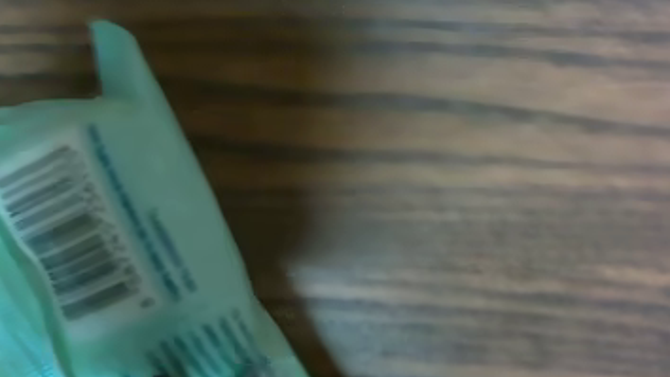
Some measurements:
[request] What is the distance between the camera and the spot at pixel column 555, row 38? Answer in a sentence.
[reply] The depth is 10.6 centimeters.
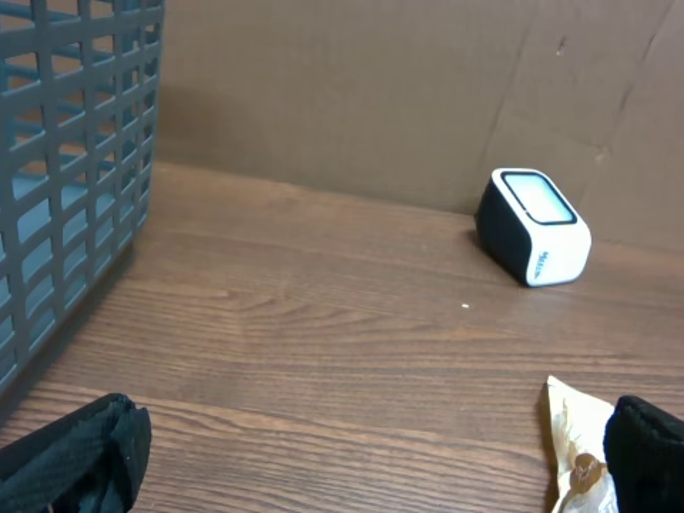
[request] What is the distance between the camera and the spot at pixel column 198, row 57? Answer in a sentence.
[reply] The depth is 56.3 centimeters.
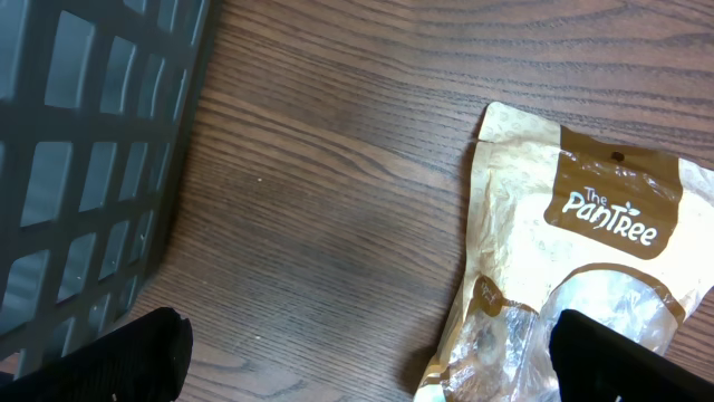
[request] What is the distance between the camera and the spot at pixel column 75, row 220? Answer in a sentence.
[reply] The depth is 12.5 centimeters.
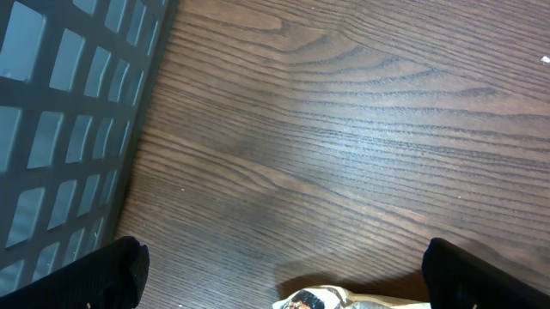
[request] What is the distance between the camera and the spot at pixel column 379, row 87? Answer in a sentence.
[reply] The depth is 23.5 centimeters.
